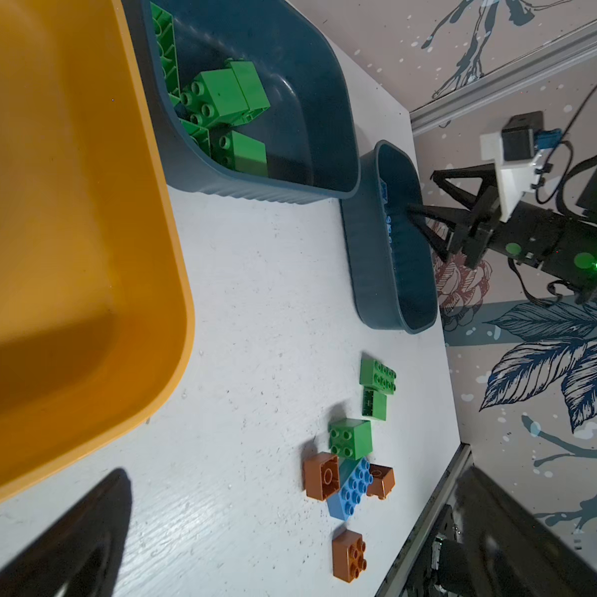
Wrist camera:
The green lego @ (350, 432) appears at a camera distance of 362 millimetres.
The photo places the blue brick @ (353, 469) at a depth of 375 millimetres.
Measured across, the green lego @ (350, 432) comes to 47 millimetres.
The camera is separated from the green brick @ (376, 378) by 440 millimetres.
